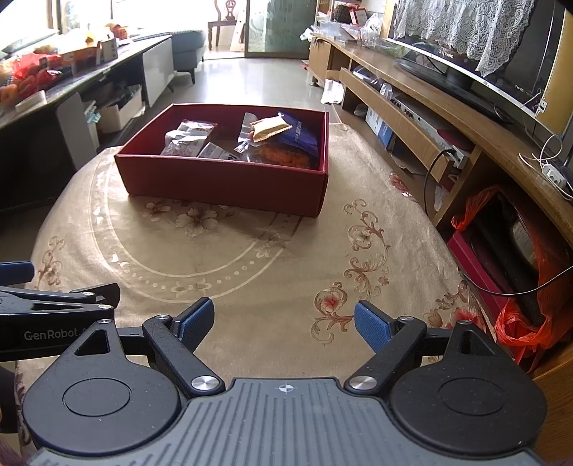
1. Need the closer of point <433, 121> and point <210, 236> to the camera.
Point <210, 236> is closest.
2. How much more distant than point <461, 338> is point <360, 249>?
9.3 inches behind.
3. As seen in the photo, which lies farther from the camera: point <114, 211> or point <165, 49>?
My answer is point <165, 49>.
